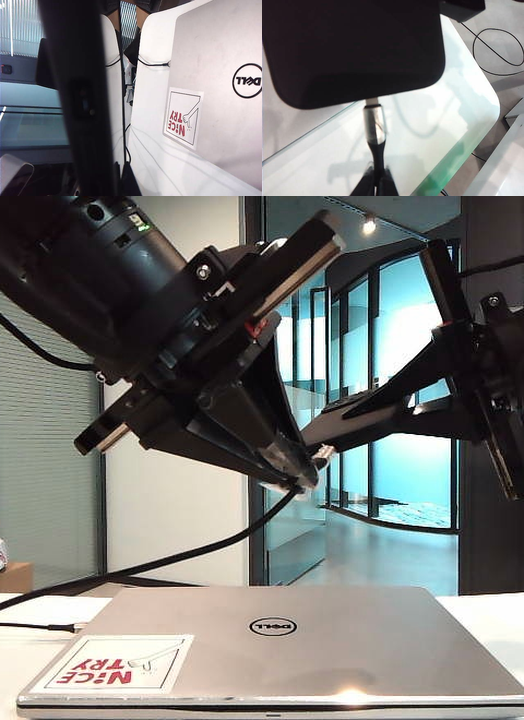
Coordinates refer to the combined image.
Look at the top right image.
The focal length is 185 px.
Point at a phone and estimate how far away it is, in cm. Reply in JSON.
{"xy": [352, 49], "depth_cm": 7.6}
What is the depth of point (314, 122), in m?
0.221
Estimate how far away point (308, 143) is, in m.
0.229
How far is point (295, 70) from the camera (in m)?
0.071
